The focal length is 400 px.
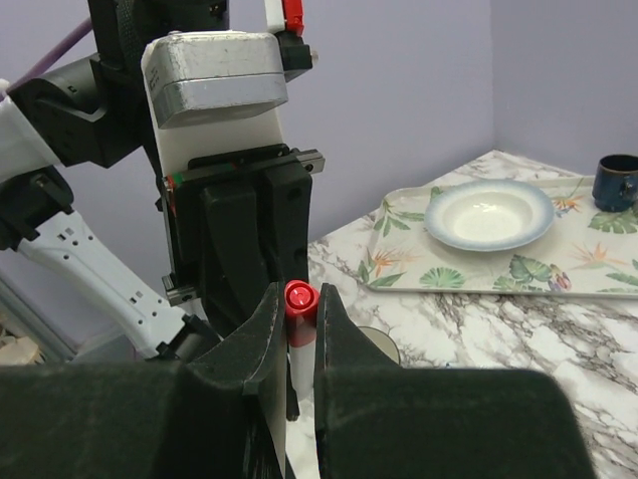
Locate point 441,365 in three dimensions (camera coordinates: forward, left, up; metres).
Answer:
(0.498, -0.156, -0.160)

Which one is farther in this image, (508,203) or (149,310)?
(508,203)

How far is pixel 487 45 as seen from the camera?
0.847 m

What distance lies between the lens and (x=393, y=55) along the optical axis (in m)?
0.763

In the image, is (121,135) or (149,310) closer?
(121,135)

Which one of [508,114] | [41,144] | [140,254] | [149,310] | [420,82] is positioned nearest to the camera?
[41,144]

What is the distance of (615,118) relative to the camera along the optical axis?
67.1 centimetres

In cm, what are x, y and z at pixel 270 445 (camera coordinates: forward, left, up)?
(8.7, 1.1, -4.6)

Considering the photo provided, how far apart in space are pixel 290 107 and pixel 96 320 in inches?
21.76

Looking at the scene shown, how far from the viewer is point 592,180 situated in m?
0.678

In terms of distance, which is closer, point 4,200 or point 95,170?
point 4,200

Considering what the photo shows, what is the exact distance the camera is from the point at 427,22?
2.499ft

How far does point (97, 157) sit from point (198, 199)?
121 millimetres

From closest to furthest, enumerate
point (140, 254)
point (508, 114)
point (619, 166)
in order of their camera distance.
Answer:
point (619, 166), point (140, 254), point (508, 114)

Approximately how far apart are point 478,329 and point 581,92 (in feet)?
1.642

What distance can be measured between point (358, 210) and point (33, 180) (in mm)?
628

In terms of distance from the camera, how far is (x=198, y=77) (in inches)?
4.71

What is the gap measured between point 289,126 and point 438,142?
37.4cm

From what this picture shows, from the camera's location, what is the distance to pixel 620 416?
40.0 cm

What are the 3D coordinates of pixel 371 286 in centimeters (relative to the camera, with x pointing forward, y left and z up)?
(63.7, -8.4, -7.6)

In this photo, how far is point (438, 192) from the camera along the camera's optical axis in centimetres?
77.6

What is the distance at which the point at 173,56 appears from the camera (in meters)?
0.117

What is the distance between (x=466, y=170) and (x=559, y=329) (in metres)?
0.487
